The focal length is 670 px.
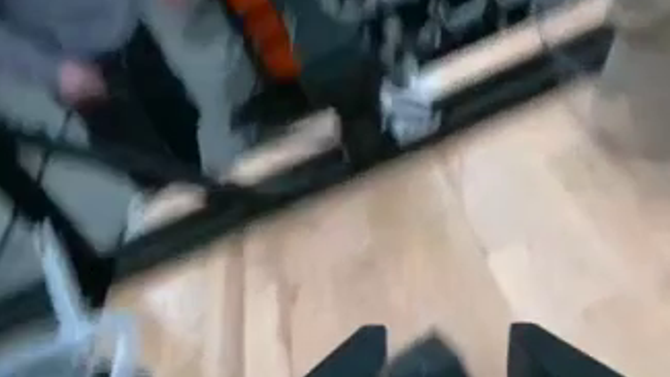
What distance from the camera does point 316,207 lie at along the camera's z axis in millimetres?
767

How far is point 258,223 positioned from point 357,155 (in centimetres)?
14.2

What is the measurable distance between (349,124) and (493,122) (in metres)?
0.16

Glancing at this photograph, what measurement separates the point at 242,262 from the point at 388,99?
25.7 centimetres

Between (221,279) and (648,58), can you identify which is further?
(221,279)

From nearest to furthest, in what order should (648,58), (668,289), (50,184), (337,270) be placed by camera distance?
1. (668,289)
2. (648,58)
3. (337,270)
4. (50,184)

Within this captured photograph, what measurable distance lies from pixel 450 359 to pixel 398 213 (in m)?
0.25

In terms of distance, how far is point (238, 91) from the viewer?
3.26m

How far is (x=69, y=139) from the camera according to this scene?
0.72 metres

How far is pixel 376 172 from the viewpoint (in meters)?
0.77

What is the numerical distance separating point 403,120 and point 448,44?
1.72 metres

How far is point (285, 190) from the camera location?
0.78 meters

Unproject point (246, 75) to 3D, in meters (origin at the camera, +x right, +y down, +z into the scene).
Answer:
(-0.414, -0.533, 3.245)

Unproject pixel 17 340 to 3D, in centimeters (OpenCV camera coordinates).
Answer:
(-38.1, 18.4, 81.4)

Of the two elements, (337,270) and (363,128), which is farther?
(363,128)

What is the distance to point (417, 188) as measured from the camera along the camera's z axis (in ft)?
2.34

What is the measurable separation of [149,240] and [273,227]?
0.550ft

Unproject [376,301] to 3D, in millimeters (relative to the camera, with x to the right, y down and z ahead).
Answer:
(38, 102, 595)

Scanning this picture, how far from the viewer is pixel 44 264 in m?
0.74

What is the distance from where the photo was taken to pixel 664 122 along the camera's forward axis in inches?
21.66

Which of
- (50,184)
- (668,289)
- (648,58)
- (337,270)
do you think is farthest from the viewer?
(50,184)

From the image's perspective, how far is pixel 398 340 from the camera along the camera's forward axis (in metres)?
0.54

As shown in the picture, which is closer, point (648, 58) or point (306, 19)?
point (648, 58)
